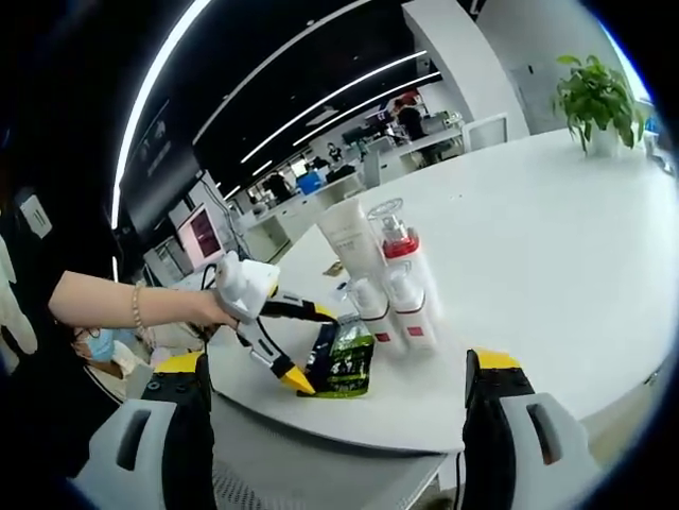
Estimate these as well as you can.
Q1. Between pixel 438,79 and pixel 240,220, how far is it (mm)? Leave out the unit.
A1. 5804

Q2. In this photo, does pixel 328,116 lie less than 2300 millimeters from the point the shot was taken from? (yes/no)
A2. no

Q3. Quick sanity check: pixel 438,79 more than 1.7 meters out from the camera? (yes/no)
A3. yes

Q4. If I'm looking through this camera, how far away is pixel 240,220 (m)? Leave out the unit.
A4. 3.785

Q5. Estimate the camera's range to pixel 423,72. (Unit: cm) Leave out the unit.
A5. 393.3

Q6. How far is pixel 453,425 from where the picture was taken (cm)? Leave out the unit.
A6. 14.2

